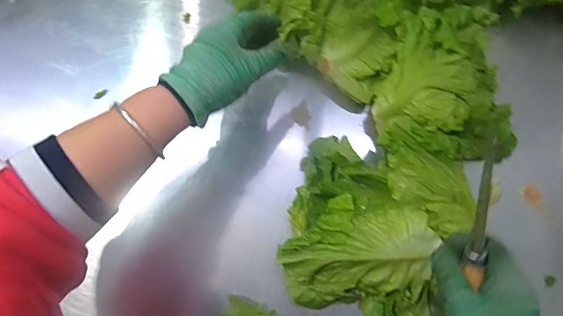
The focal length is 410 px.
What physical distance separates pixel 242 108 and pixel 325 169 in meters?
0.198

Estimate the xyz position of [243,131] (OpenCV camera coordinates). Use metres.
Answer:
(-0.056, -0.041, 0.616)

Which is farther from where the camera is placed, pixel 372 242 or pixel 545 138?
pixel 545 138

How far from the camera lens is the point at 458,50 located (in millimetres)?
416

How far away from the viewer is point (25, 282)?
0.937 ft

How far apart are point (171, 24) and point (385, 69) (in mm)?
304

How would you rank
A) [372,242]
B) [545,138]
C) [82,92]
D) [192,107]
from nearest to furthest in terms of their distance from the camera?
[192,107], [372,242], [82,92], [545,138]

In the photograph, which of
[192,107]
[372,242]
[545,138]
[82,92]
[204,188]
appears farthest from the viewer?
[545,138]

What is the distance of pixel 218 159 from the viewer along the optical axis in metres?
0.607

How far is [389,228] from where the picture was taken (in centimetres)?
42.8

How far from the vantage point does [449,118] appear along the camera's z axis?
43.1cm

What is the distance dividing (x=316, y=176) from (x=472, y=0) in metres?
0.281

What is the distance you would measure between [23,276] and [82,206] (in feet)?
0.189

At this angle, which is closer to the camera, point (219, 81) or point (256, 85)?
point (219, 81)

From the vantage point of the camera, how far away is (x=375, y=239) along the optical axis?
16.45 inches

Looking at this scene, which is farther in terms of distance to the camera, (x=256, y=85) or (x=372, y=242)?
(x=256, y=85)

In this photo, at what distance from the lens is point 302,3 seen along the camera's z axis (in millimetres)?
447

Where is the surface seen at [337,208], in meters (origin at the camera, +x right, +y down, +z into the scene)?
(0.059, 0.050, 0.429)

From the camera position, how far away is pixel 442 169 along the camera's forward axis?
1.443 feet

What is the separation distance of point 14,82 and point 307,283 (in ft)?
1.457

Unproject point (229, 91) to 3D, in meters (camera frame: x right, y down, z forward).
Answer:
(-0.044, -0.058, 0.355)

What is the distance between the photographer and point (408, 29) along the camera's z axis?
1.443 ft

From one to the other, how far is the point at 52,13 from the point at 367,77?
0.424 metres
